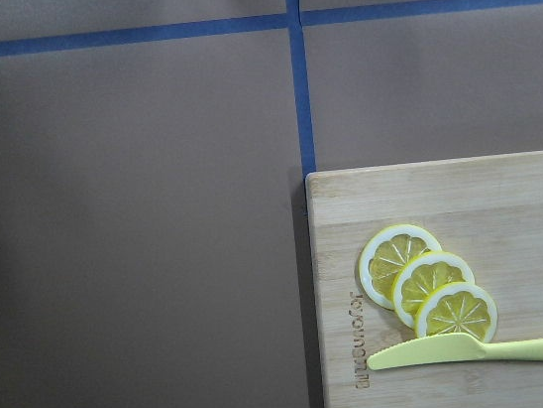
Question: Pixel (251, 100) to the pale yellow knife located at (477, 349), how far? Answer 'null' if you can't see it.
Answer: 233 mm

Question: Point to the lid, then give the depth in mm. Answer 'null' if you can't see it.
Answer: null

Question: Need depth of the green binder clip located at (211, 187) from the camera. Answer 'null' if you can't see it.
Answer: null

Question: How much distance separates the camera from pixel (113, 62)?
Answer: 322 mm

